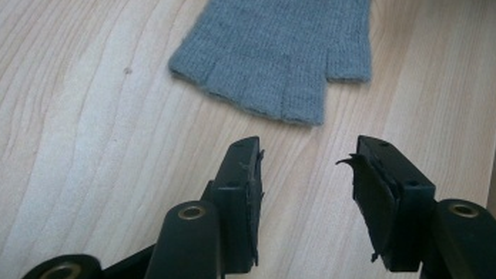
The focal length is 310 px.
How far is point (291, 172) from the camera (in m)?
0.178
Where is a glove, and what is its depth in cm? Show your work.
Pixel: (264, 49)
Opposite edges: (170, 61), (369, 61)
Size in pixels = 369 - 170 = 199 px
Physical size ~ 12.1 cm
Distance = focal length * physical size / size in pixels = 310 * 12.1 / 199 = 18.8 cm
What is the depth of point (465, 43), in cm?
23.0
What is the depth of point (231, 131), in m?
0.176
